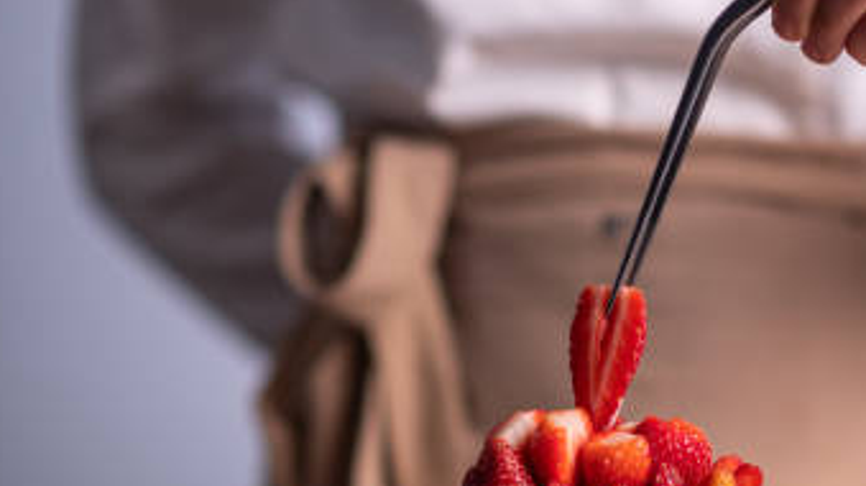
Question: What's the physical length of the strawberry at 606,349? In metres, please. Reply in plain English.
Answer: Roughly 0.041 m.

Question: How wide must the gripper open to fit around the strawberry at 606,349? In metres, please. Reply in plain English.
Answer: Close to 0.022 m.

Question: Can you estimate how far the strawberry at 606,349 is from the metal tweezers at 685,124? In metres, please. Reply in plain English.
Answer: Just about 0.076 m.

